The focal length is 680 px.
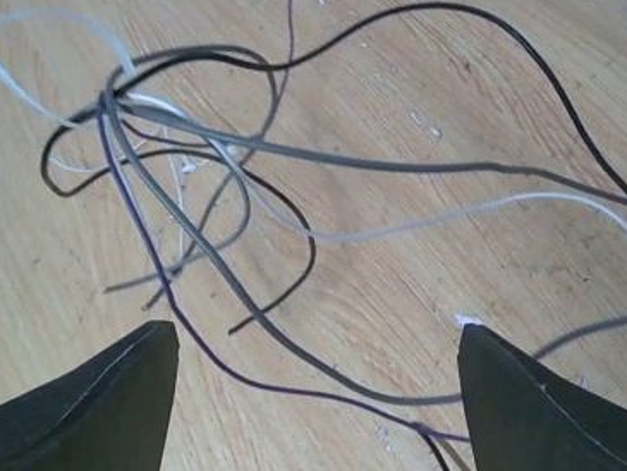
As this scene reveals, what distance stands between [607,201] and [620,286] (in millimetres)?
40

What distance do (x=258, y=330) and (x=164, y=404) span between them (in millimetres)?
211

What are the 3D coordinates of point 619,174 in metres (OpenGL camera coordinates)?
(0.138, 0.027, -0.300)

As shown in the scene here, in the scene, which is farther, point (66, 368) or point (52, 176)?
point (52, 176)

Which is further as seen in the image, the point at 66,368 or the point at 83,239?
the point at 83,239

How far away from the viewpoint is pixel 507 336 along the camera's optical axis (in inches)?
11.49

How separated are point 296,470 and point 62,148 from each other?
29.0 centimetres

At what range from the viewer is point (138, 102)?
0.462 metres

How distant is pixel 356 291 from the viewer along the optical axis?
333mm

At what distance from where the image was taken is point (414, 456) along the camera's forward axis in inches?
11.34

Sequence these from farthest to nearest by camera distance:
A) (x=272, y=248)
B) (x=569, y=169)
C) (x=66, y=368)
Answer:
(x=66, y=368) > (x=272, y=248) > (x=569, y=169)

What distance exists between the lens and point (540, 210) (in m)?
0.309

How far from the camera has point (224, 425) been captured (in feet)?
1.095

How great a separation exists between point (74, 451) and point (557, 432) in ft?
0.212

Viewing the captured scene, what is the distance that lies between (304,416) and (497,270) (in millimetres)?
113

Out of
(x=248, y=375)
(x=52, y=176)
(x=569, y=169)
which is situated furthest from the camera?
(x=52, y=176)

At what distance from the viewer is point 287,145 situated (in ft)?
1.279

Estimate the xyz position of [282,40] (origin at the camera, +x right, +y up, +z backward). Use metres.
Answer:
(-0.019, 0.122, -0.427)

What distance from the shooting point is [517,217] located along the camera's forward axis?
1.025 ft

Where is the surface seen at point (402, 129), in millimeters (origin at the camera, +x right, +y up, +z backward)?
(48, 56, -361)

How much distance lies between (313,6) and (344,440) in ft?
0.877

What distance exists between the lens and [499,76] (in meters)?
0.348

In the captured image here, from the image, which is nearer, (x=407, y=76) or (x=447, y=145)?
(x=447, y=145)
